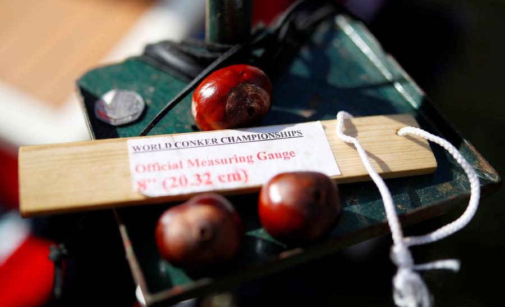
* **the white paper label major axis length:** 10 cm
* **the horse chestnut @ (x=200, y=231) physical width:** 4 cm
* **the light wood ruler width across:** 3 cm
